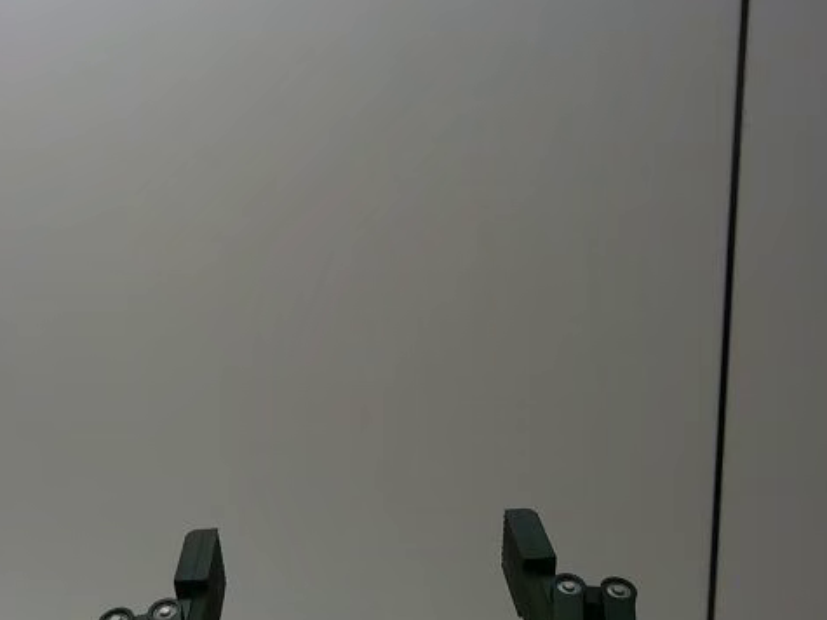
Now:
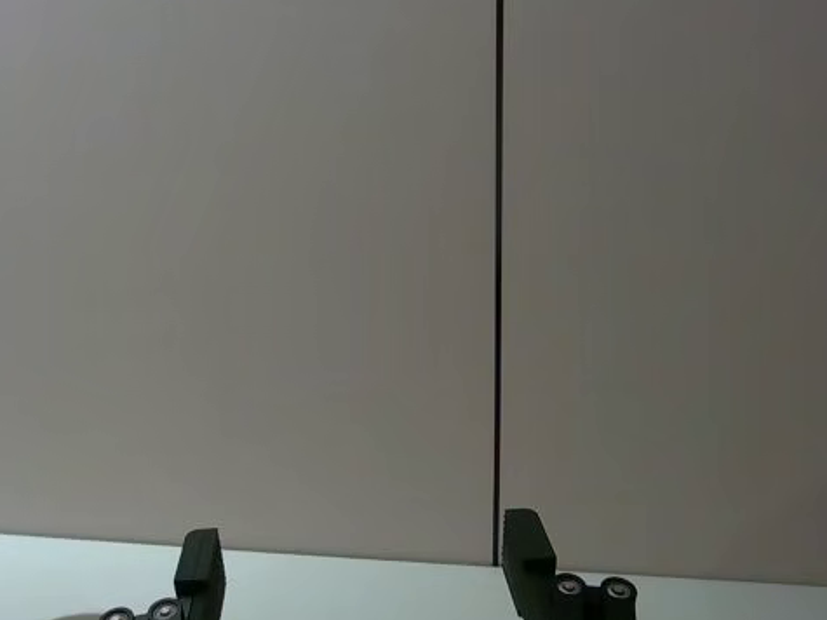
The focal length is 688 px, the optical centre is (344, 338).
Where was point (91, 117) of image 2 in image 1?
[270, 266]
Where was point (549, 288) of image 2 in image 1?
[786, 497]
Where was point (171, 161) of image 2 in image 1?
[348, 316]
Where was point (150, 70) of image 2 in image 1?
[337, 224]
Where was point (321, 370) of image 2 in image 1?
[491, 560]
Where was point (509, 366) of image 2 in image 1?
[728, 586]
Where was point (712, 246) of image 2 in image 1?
out of view
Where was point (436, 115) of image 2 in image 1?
[653, 289]
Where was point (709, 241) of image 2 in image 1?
out of view
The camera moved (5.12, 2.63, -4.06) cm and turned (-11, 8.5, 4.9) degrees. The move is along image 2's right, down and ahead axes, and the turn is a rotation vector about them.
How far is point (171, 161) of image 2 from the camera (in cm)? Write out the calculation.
Match in image 1: (348, 316)
Lens distortion: small
Without the rotation = (348, 316) rotated by (11, -8.5, -4.9) degrees = (236, 184)
Parallax in x = 236 - 171 = 65 px
Pixels from centre = 236 - 344 = -108 px
Depth = (focal length × move right - pixels from centre × move ahead) / parallax = (688 × 5.12 - (-108) × (-4.06)) / 65 = (3522.56 - 438.48) / 65 = 3084.08 / 65 = 47.4 cm
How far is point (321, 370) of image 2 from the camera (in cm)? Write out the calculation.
Match in image 1: (491, 560)
Lens distortion: small
Without the rotation = (491, 560) rotated by (11, -8.5, -4.9) degrees = (395, 410)
Parallax in x = 395 - 321 = 74 px
Pixels from centre = 395 - 344 = 51 px
Depth = (focal length × move right - pixels from centre × move ahead) / parallax = (688 × 5.12 - 51 × (-4.06)) / 74 = (3522.56 - (-207.06)) / 74 = 3729.62 / 74 = 50.4 cm
